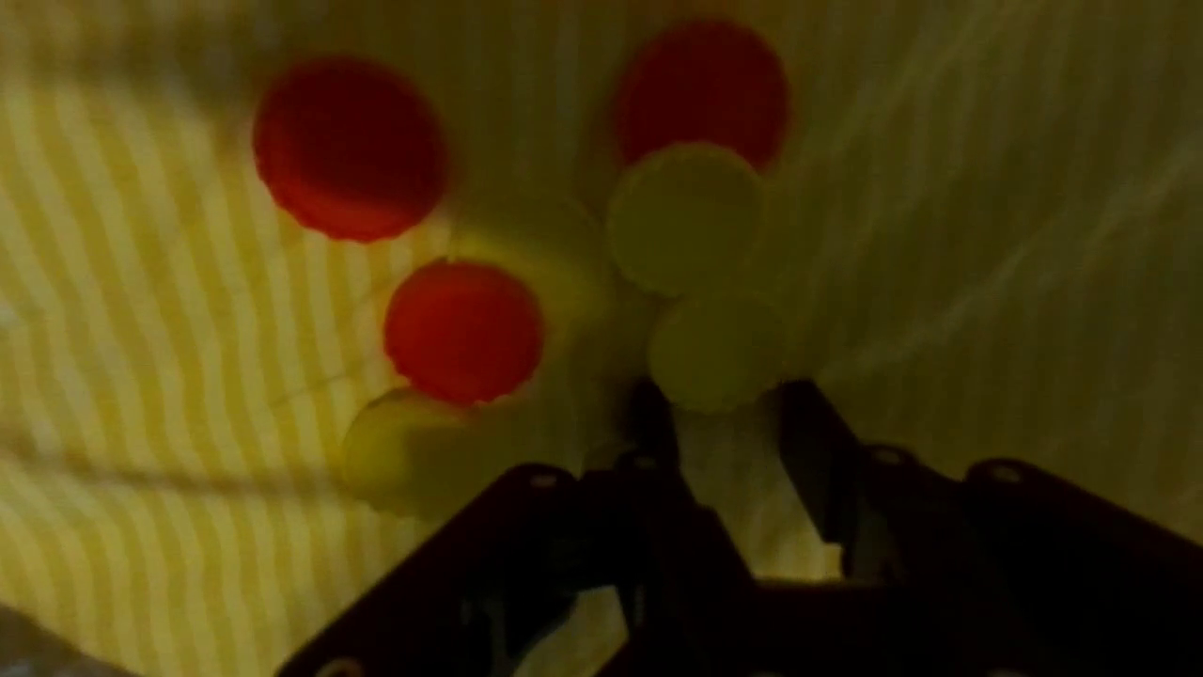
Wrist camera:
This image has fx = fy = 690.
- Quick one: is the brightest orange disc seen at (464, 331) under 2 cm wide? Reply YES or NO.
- NO.
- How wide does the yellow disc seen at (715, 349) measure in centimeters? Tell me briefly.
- 2.9 cm wide.
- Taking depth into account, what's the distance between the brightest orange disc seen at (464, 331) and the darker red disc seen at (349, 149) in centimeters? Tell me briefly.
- Around 3.8 cm, point to point.
